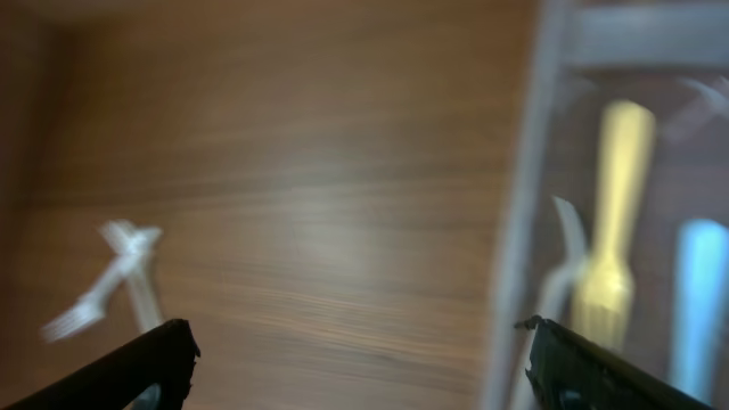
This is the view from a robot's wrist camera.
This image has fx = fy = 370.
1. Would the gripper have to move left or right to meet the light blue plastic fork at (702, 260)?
Right
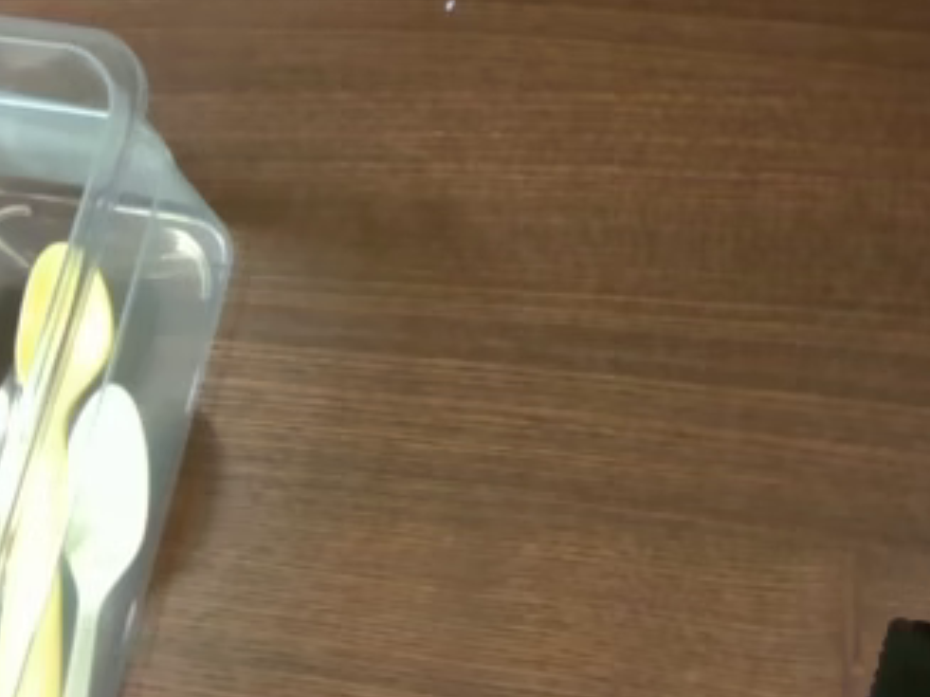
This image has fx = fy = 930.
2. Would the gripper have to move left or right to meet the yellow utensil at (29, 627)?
Left
